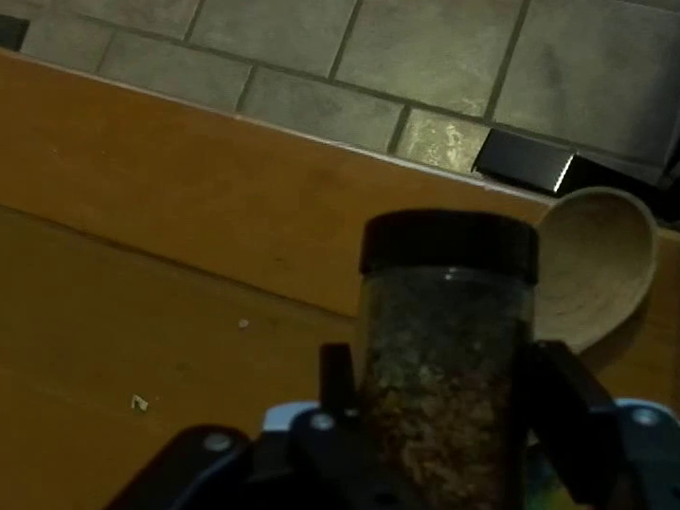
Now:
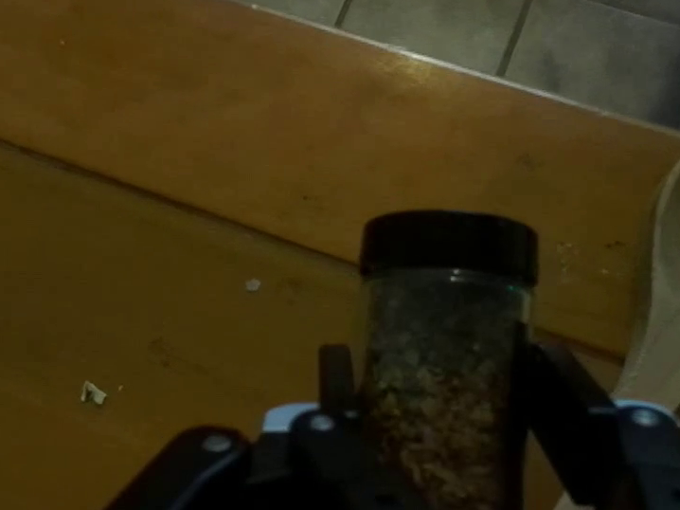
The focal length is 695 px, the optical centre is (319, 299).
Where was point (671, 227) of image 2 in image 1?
hidden
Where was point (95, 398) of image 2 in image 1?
[140, 406]
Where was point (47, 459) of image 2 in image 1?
[111, 448]
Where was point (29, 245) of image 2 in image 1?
[90, 301]
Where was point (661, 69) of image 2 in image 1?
[659, 55]
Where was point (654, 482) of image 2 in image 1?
on the gripper
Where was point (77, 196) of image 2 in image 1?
[120, 265]
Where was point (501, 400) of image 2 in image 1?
moved
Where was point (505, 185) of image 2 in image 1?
hidden
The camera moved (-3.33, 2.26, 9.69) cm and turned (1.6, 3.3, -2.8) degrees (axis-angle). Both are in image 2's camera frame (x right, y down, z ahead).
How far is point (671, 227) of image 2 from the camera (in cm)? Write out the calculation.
Same point in image 1: hidden, so can't triangulate
Estimated depth ≈ 21.1 cm
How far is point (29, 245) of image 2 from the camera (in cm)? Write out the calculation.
Same point in image 1: (90, 301)
Lens distortion: small
Without the rotation = (90, 301) rotated by (-1.6, -3.3, 2.8) degrees = (44, 308)
Shift in y = 308 - 245 = 63 px
Pixels from centre = 308 - 299 = 9 px
Depth = (focal length * move down - pixels from centre * move ahead) / shift = (695 * 2.26 - 9 * 9.69) / 63 = (1570.7 - 87.21) / 63 = 1483.49 / 63 = 23.5 cm
